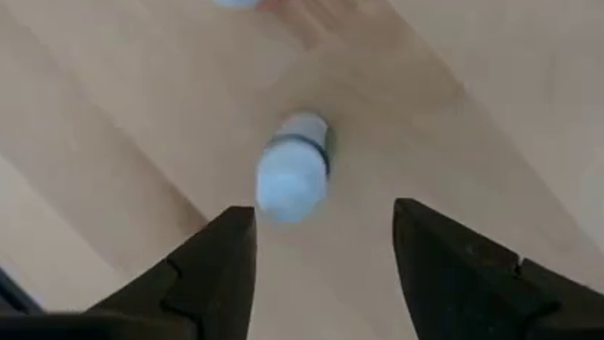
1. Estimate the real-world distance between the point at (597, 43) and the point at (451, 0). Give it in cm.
~3.9 centimeters.
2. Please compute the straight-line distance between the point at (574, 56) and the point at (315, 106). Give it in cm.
~7.1 centimeters.
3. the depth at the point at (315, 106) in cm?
~14.4 centimeters.
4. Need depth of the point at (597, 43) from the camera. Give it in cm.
~12.5 centimeters.
